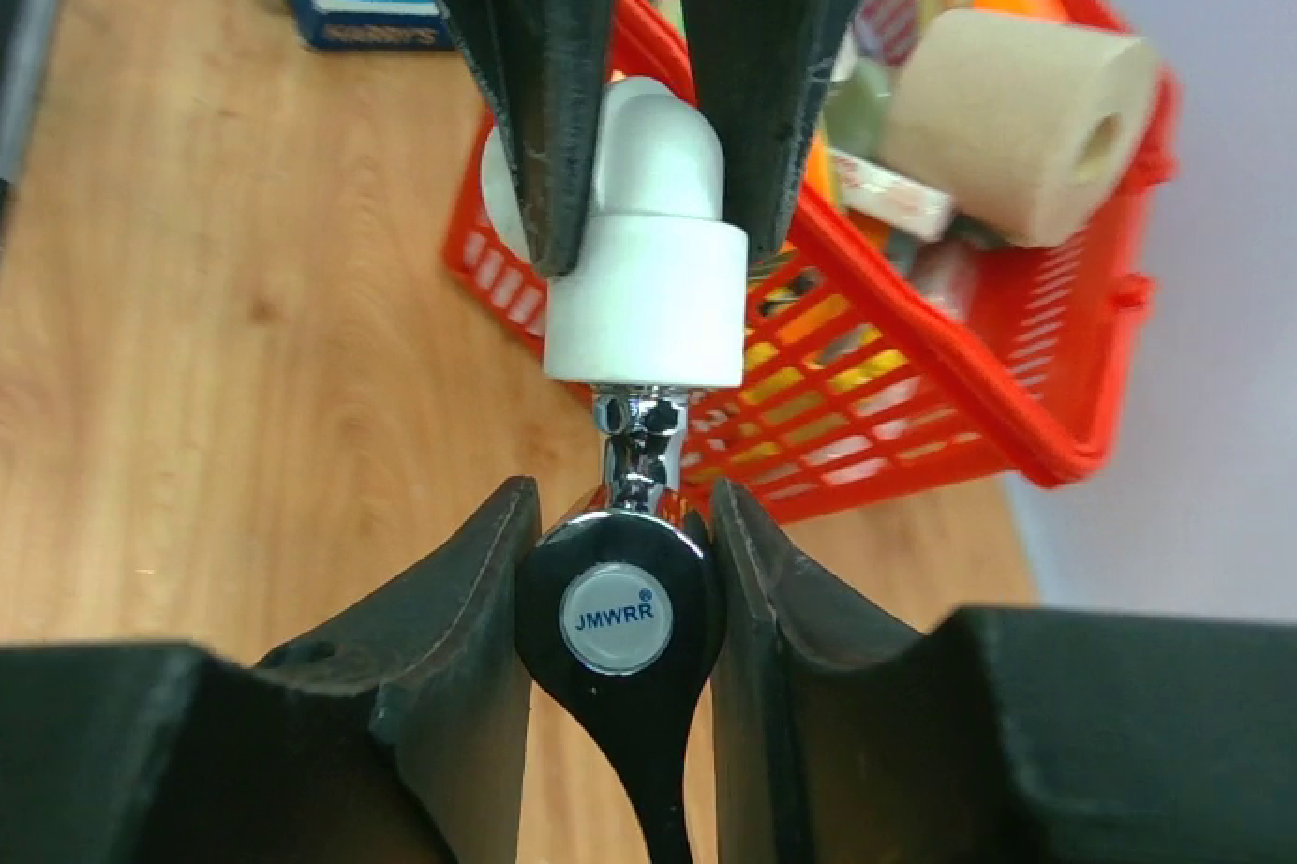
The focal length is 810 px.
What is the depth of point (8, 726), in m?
0.03
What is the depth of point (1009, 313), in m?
0.47
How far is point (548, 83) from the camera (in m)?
0.12
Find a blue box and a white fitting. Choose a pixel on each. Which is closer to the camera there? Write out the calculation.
Blue box: pixel (360, 2), depth ≈ 50.7 cm
White fitting: pixel (647, 302), depth ≈ 13.5 cm
Compare the depths: 13.5 < 50.7
Answer: white fitting
